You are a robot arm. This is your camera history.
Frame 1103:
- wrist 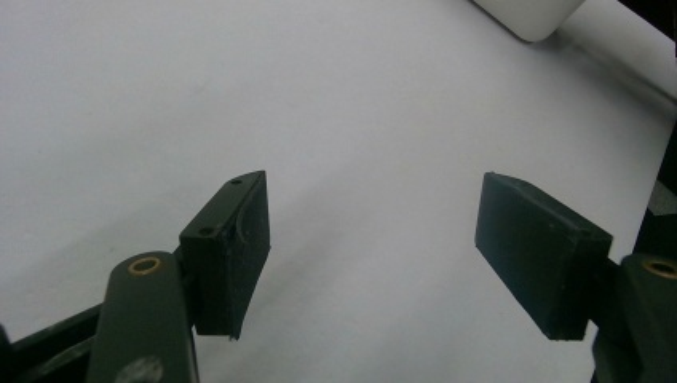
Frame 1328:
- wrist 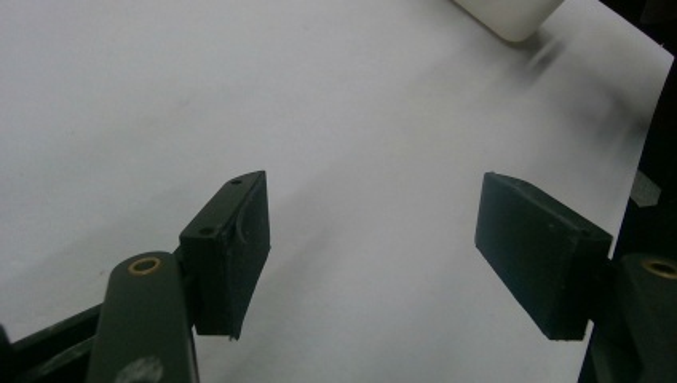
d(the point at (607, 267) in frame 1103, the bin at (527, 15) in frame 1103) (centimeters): 29.0
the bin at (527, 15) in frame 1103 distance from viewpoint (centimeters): 28.8
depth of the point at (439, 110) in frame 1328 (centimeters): 23.8
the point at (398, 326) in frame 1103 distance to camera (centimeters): 15.2
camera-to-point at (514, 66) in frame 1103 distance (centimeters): 28.6
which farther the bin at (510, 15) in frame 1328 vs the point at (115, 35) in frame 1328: bin at (510, 15) in frame 1328
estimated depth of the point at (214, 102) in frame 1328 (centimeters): 18.4
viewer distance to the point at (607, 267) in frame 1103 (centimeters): 7.1
